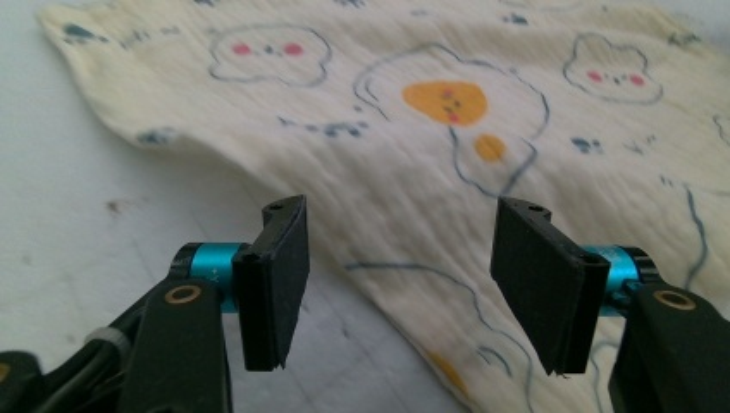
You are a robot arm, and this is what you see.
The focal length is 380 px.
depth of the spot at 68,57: 16 centimeters
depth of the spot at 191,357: 5 centimeters
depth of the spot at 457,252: 11 centimeters
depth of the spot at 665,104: 19 centimeters
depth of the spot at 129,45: 17 centimeters
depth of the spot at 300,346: 11 centimeters
